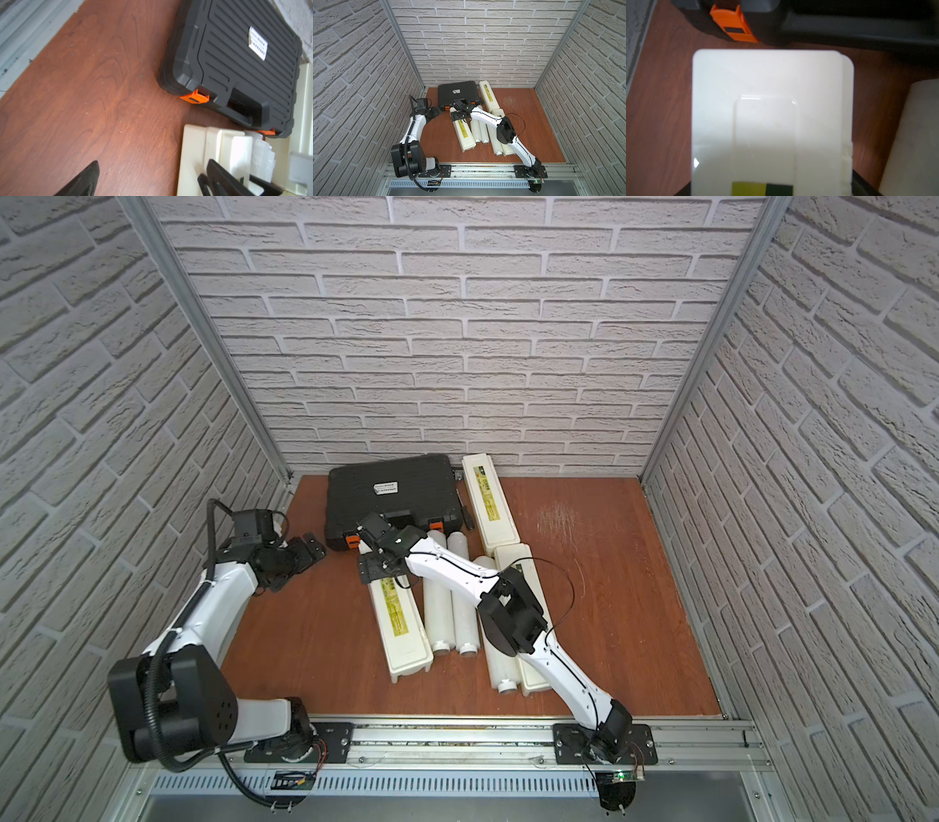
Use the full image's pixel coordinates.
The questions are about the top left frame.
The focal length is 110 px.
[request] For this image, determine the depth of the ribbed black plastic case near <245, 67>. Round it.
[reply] 21 centimeters from the camera.
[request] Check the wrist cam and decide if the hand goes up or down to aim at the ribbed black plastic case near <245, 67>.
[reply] Up in the wrist-cam view.
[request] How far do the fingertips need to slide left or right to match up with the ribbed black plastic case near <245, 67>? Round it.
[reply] Approximately 18 centimeters to the right.
